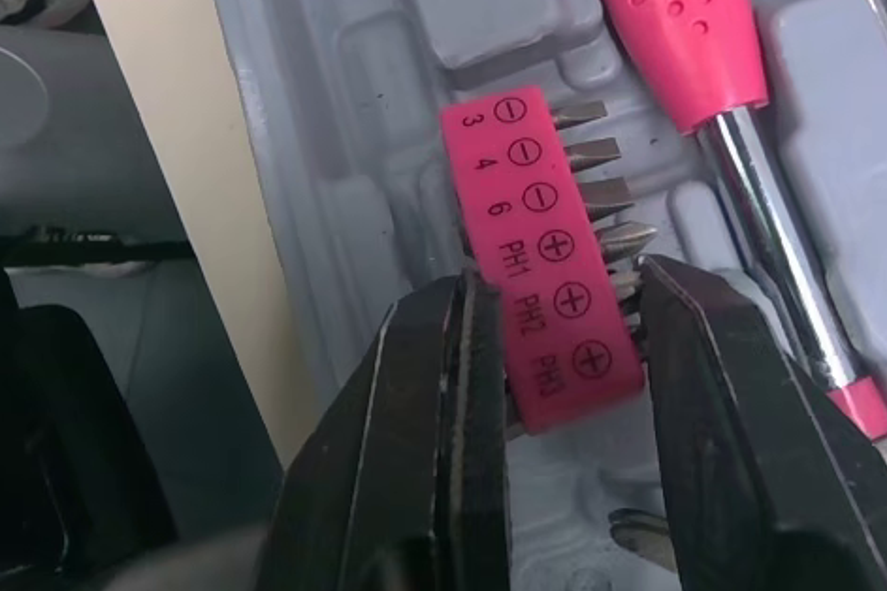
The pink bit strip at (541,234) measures 0.016 m across.
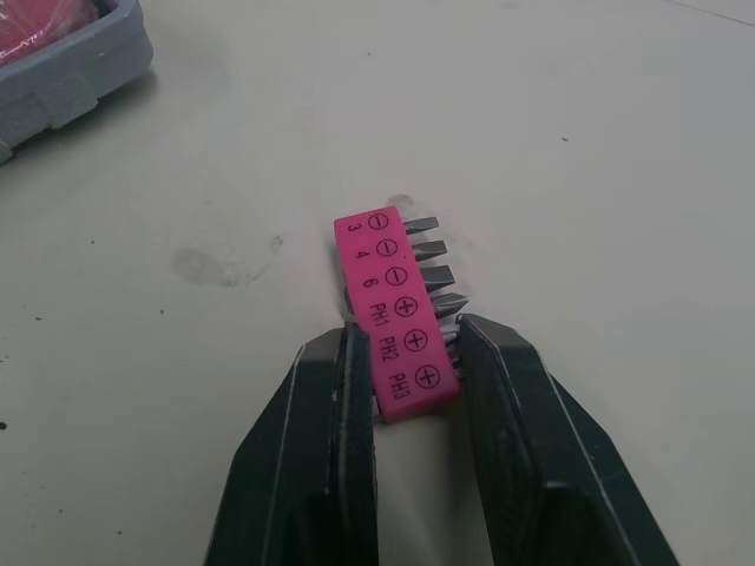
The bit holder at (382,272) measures 0.016 m across.
